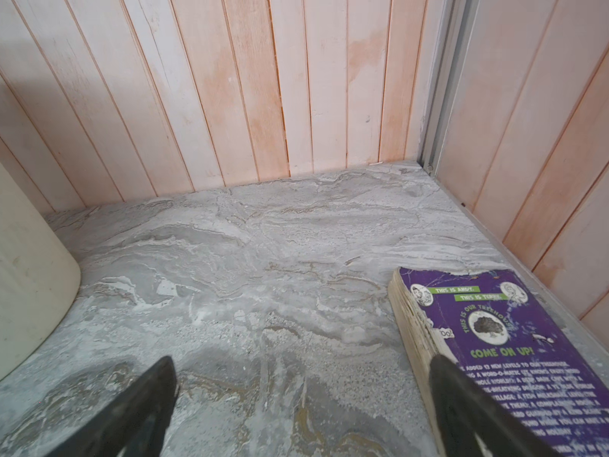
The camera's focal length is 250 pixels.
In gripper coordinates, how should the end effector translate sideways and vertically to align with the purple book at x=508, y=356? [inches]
right 6.5 in and down 3.6 in
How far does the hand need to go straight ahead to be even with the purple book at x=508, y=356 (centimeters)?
7.3 cm
